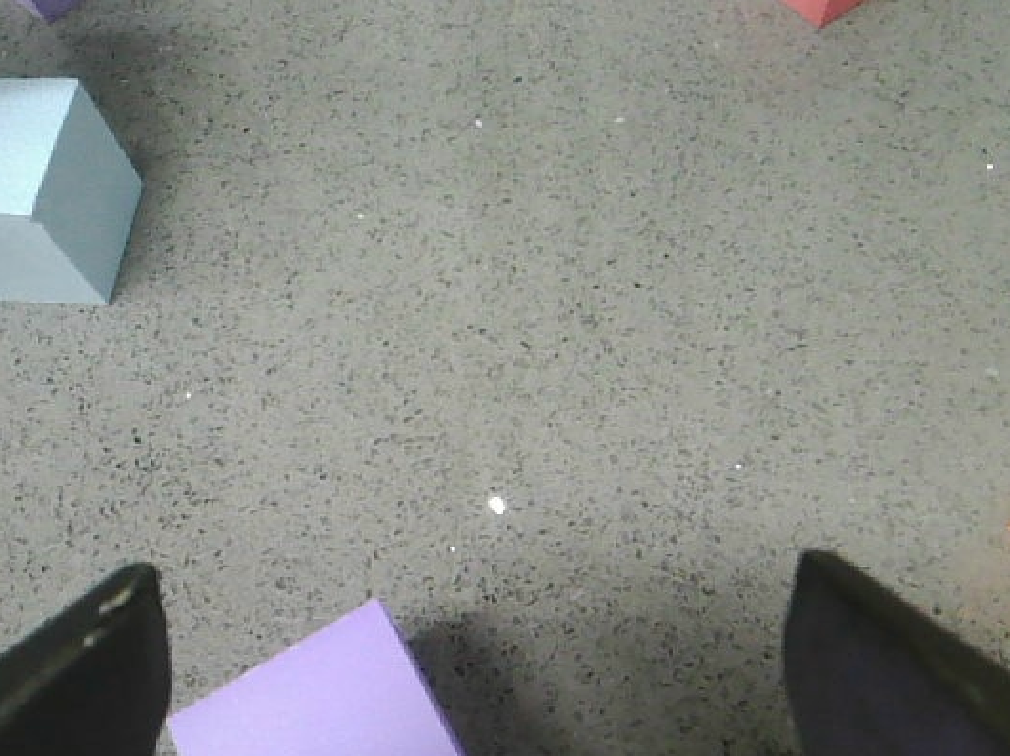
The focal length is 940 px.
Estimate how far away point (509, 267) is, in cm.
36.3
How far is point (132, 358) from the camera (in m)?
0.356
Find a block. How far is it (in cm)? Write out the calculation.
Location: (6, 185)
Opposite edges: (6, 80), (6, 299)
Size in pixels = 299 - 80 = 219 px
Physical size ~ 8.1 cm
Distance from the camera = focal length * physical size / size in pixels = 940 * 8.1 / 219 = 34.8 cm
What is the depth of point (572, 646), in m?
0.298
